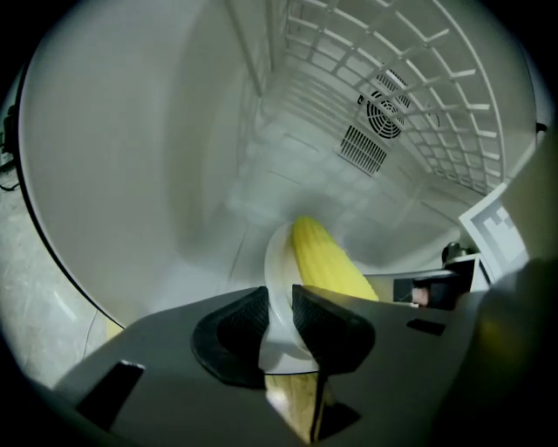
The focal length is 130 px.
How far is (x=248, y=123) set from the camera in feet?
0.473

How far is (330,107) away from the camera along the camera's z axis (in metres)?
0.146

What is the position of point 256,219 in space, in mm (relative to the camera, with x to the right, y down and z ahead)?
(-39, -6, 218)

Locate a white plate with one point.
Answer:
(277, 263)

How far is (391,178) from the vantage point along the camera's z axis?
0.195m

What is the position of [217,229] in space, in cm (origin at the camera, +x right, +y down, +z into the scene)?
(-7.8, 0.8, 15.6)

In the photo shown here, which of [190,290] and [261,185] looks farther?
[261,185]

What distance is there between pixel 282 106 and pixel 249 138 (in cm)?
6.4

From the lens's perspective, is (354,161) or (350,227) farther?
(350,227)

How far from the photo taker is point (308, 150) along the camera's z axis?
179 mm

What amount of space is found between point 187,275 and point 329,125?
0.249 m

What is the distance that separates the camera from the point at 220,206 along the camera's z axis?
0.577 feet

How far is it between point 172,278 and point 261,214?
16.2 centimetres

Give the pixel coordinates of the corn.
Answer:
(327, 263)

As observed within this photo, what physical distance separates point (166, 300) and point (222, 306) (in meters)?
0.056

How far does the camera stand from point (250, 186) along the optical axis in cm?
20.4

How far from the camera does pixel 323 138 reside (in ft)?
0.558

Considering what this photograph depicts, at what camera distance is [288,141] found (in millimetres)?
173

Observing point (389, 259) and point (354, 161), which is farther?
point (389, 259)

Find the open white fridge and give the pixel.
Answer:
(132, 158)
